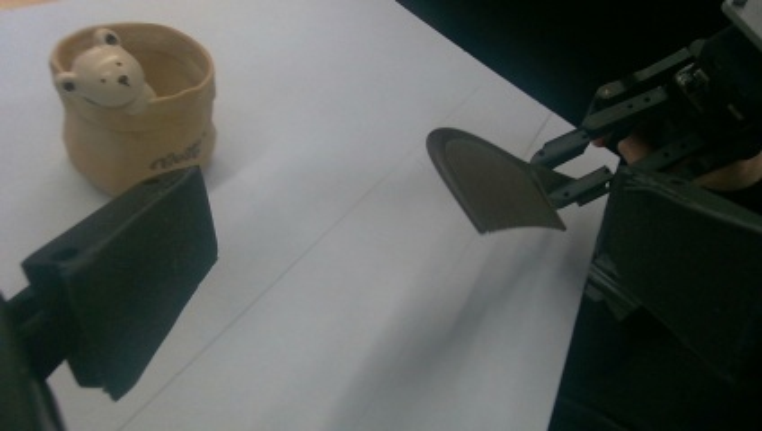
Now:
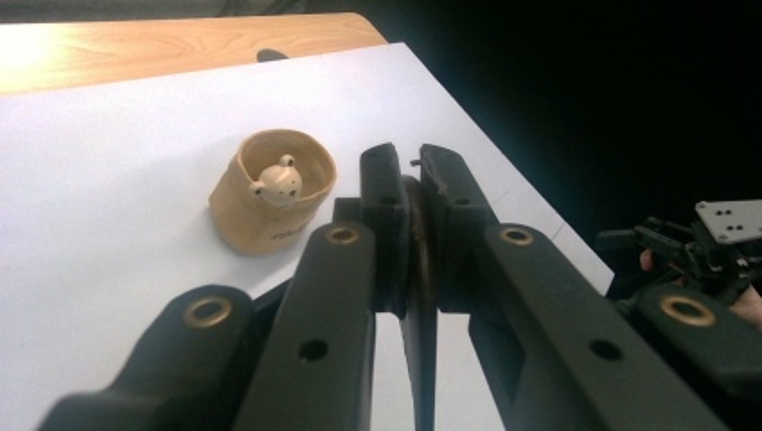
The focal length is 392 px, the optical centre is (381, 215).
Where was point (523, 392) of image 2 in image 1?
on the gripper
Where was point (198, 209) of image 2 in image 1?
[61, 156]
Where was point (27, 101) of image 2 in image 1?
out of view
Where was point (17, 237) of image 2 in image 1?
out of view
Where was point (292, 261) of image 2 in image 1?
hidden
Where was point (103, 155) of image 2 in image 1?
out of view
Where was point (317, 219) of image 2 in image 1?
[230, 148]
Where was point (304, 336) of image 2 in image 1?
on the gripper
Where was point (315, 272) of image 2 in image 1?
on the gripper
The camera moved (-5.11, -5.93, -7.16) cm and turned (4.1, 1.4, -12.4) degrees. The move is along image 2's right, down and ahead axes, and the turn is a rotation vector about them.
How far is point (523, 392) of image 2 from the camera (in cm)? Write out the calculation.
In image 1: it moves with the camera, so can't triangulate
Estimated depth ≈ 6.4 cm
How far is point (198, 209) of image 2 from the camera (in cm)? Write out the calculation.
In image 1: (61, 156)
Lens distortion: small
Corrected for the turn = (61, 156) rotated by (-4.1, -1.4, 12.4) degrees = (67, 115)
Disparity in x = 67 - 198 = -131 px
Pixels from centre = 67 - 381 = -314 px
Depth = (focal length * move right - pixels from centre * move ahead) / disparity = (392 * (-5.11) - (-314) * (-7.16)) / (-131) = (-2003.12 - 2248.24) / (-131) = -4251.36 / (-131) = 32.5 cm
